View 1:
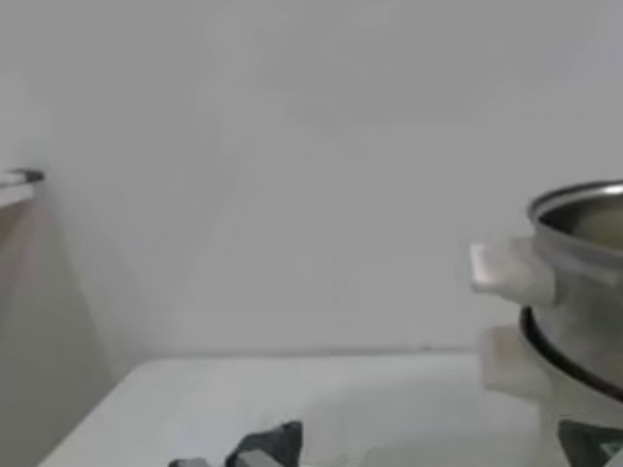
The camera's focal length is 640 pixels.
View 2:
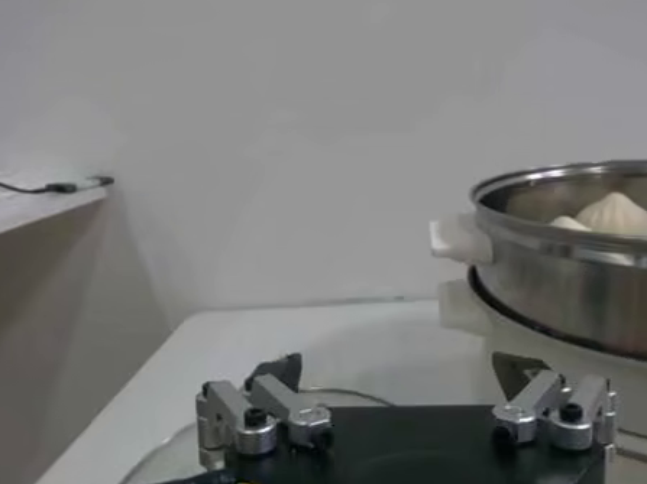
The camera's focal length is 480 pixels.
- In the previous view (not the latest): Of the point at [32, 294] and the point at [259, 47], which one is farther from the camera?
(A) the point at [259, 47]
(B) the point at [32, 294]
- (B)
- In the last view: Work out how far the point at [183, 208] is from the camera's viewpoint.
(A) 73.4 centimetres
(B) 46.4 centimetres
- (A)
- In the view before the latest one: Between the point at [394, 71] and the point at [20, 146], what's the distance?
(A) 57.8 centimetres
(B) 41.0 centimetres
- (B)
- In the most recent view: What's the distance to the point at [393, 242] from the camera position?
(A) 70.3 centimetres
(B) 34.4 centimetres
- (A)
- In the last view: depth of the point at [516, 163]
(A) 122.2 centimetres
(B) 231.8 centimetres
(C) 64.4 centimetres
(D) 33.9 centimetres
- (C)
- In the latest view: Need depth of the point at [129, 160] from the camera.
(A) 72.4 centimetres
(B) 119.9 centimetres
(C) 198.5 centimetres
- (A)
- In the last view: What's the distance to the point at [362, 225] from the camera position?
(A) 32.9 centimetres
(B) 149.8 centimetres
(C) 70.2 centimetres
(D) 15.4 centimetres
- (C)
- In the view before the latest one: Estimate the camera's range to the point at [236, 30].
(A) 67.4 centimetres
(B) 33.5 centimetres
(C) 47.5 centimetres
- (A)
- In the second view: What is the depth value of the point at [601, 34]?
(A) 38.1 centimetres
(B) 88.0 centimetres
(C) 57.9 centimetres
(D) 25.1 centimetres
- (C)
